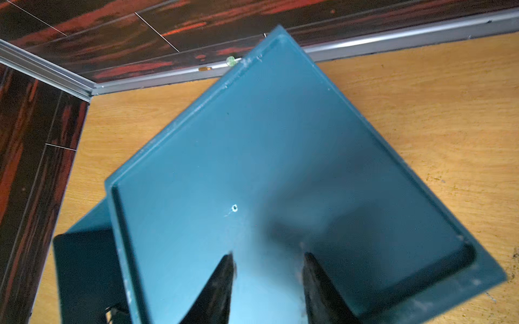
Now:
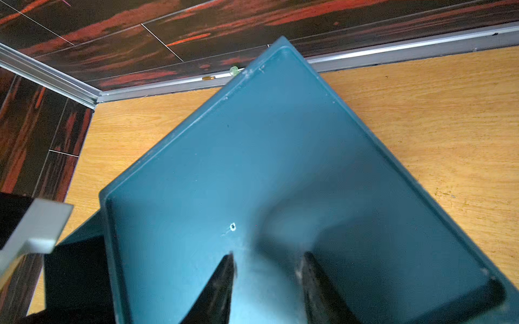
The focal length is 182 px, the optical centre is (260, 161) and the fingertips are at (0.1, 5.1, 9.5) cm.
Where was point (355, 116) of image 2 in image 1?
[351, 105]
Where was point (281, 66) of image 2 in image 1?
[279, 54]
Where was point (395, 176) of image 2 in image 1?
[389, 163]
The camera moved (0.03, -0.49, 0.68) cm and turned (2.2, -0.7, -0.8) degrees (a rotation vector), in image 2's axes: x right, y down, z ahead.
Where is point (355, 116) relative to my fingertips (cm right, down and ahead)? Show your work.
In image 1: (351, 105)
Lens distortion: small
Without the rotation = (351, 105) rotated by (-2.2, 0.7, 0.8) degrees = (354, 114)
Parallax in y = 114 - 116 = -2 px, too small to triangulate
Depth by eye ~ 10.4 cm
Right of the camera ~ 5.4 cm
Down from the camera ~ -2.4 cm
Offset = (right, down, depth) - fingertips = (5.4, -2.4, 10.4) - (0.1, 5.1, 9.5) = (5.3, -7.5, 0.9) cm
Between the fingers? no
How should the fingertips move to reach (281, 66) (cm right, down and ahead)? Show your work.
In image 1: (279, 54)
Lens distortion: small
Without the rotation = (279, 54) rotated by (-2.2, 0.7, 0.8) degrees = (282, 63)
Parallax in y = 63 - 66 = -3 px, too small to triangulate
Depth by eye ~ 13.1 cm
Right of the camera ~ 1.5 cm
Down from the camera ~ -6.4 cm
Offset = (right, down, depth) - fingertips = (1.5, -6.4, 13.1) - (0.1, 5.1, 9.5) = (1.4, -11.5, 3.6) cm
Between the fingers? no
